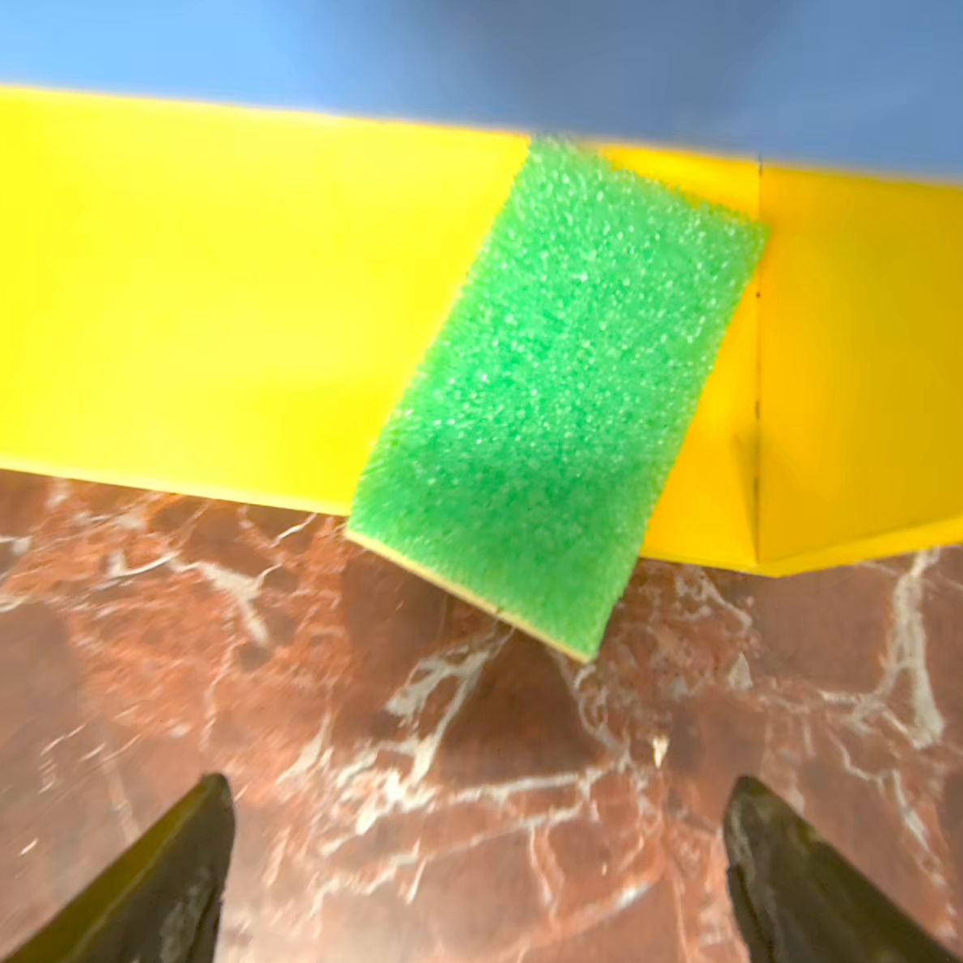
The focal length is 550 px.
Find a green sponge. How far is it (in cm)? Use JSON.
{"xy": [527, 446], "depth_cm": 13.4}
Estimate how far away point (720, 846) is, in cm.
14.0
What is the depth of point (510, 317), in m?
0.141
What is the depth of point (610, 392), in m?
0.137
